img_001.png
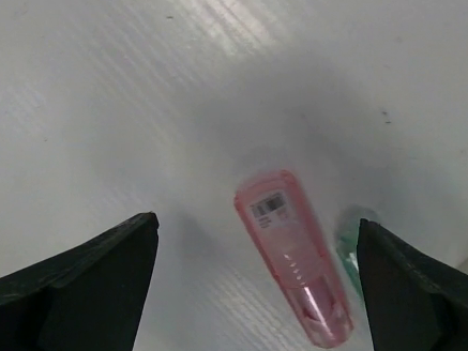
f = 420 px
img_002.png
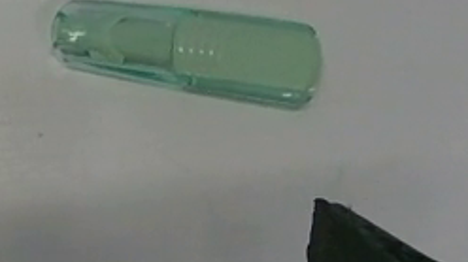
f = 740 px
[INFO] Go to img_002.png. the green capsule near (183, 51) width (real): 1 inch
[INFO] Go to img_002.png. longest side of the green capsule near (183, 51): 3 inches
